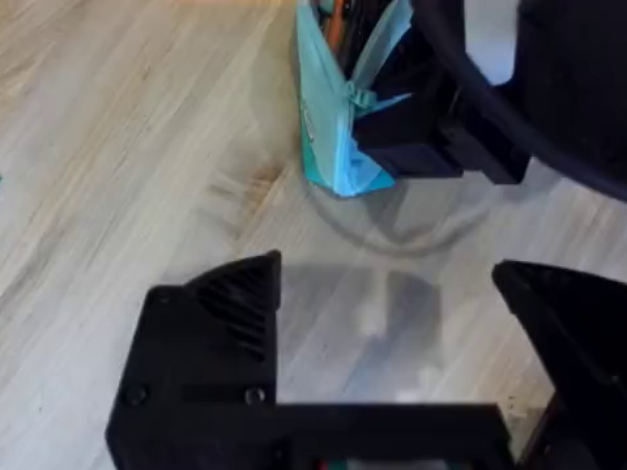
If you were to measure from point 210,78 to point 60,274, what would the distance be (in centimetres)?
21.0

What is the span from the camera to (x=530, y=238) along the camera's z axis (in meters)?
0.419

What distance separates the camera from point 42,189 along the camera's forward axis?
15.28 inches

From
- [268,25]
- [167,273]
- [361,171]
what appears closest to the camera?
[361,171]

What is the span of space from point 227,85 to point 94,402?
28.7cm

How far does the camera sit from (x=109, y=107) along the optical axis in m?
0.403

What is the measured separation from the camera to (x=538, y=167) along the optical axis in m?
0.430

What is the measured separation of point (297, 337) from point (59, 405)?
196 millimetres

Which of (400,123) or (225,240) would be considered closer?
(400,123)

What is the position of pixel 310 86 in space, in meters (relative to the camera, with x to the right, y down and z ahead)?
(-0.003, -0.116, 0.375)

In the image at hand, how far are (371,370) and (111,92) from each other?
0.324 m

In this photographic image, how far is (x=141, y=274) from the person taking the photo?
0.385 meters

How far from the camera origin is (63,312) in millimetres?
375

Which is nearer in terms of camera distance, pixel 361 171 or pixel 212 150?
pixel 361 171

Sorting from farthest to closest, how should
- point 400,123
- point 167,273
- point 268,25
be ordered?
point 268,25
point 167,273
point 400,123

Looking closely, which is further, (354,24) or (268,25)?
(268,25)

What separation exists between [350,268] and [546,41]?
245 mm

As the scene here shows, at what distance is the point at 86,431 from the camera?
0.363m

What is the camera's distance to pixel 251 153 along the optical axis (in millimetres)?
408

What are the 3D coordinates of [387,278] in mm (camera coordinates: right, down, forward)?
(61, 37, 403)

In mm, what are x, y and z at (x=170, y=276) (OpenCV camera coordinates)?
(-119, 34, 388)

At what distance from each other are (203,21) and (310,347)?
0.301 m

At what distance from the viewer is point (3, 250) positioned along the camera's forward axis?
0.378m
